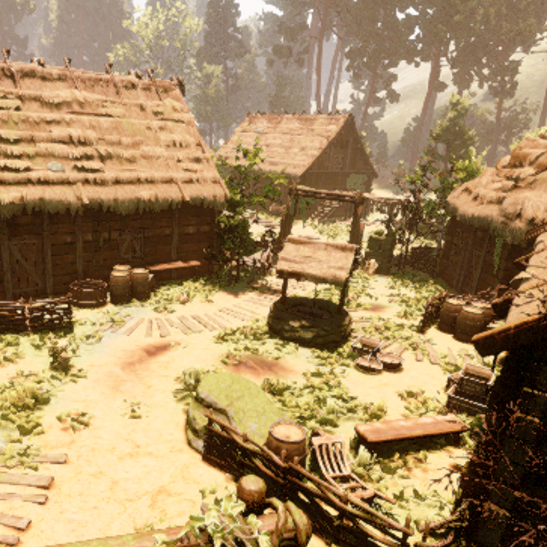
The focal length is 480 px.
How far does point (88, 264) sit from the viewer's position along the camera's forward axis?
56.5 ft

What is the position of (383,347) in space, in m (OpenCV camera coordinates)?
(3.22, 2.29, 15.00)

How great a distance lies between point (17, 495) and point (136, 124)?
15.4 meters

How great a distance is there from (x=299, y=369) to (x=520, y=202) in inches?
407

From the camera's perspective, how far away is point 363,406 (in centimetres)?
1125

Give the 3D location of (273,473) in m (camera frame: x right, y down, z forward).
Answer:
(-0.03, 3.31, 7.73)

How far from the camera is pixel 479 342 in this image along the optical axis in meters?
6.84

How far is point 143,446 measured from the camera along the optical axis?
9.08 metres

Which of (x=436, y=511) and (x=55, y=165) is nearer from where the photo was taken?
(x=436, y=511)

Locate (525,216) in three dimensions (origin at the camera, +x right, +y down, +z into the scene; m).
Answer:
(8.24, -1.80, 17.65)

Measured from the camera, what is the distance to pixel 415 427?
981 centimetres

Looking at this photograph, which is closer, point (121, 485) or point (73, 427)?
point (121, 485)

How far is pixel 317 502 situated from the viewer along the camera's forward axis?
7.38 metres

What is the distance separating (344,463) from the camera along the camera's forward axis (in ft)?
28.7

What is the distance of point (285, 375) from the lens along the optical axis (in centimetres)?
1256

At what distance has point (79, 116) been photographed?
1774cm

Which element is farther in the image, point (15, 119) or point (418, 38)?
point (418, 38)

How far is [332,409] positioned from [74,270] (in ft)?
36.3

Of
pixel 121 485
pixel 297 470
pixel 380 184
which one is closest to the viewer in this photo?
pixel 297 470

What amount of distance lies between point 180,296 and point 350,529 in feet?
38.9

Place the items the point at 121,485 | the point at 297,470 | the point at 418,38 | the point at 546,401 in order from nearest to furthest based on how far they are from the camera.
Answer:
the point at 546,401
the point at 297,470
the point at 121,485
the point at 418,38

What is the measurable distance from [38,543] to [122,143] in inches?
592

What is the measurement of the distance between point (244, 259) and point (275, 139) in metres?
23.5
